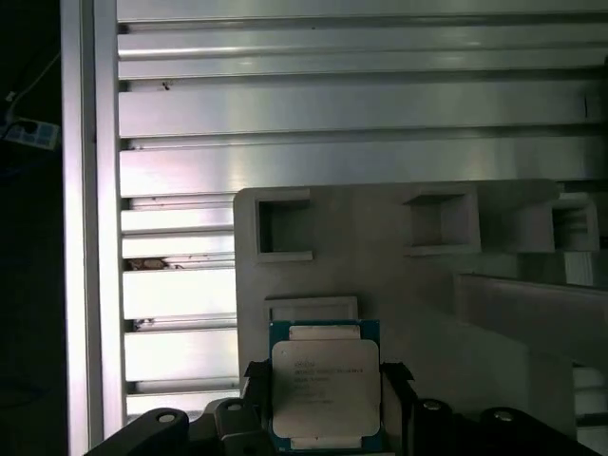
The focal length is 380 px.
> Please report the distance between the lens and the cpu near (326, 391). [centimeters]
14.2 cm.
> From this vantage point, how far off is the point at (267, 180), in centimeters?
24.9 cm.
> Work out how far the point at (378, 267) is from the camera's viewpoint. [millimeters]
243 mm.
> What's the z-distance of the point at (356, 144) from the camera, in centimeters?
25.2 cm.
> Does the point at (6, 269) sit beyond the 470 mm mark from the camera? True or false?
True.
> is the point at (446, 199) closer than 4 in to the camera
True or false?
False.
